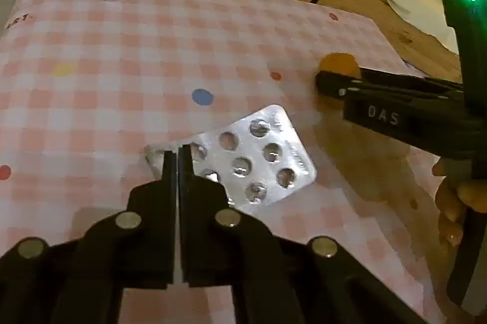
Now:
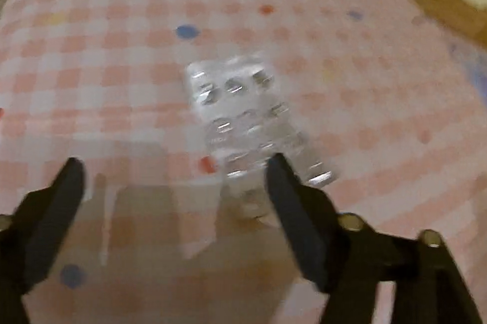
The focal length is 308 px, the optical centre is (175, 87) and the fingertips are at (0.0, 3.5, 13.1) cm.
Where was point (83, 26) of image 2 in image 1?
[94, 80]
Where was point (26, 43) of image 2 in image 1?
[32, 91]
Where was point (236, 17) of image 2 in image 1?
[249, 83]
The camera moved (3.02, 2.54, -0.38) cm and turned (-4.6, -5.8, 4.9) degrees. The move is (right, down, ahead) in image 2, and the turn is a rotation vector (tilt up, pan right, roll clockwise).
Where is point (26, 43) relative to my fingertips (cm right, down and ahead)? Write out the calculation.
Match in image 1: (32, 91)
Lens distortion: too large to triangulate
Estimated depth ~ 19.4 cm
Right of the camera ~ -10.3 cm
Down from the camera ~ -3.1 cm
Offset = (right, down, depth) - fingertips = (-10.3, -3.1, 19.4) - (0.0, 3.5, 13.1) = (-10.3, -6.6, 6.3) cm
If I closed now, would that point be between the fingertips? no
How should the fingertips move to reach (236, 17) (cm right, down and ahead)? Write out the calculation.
Match in image 1: (249, 83)
Lens distortion: small
Without the rotation = (249, 83) rotated by (4.6, 5.8, -4.9) degrees = (282, 50)
Disparity in x = 282 - 236 = 46 px
Pixels from centre = 282 - 175 = 107 px
Depth = (focal length * move right - pixels from centre * move ahead) / disparity = (308 * 3.02 - 107 * (-0.38)) / 46 = (930.16 - (-40.66)) / 46 = 970.82 / 46 = 21.1 cm
Right of the camera ~ 4.3 cm
Down from the camera ~ -5.0 cm
Offset = (right, down, depth) - fingertips = (4.3, -5.0, 21.1) - (0.0, 3.5, 13.1) = (4.3, -8.5, 8.0) cm
If I closed now, would that point be between the fingertips? no
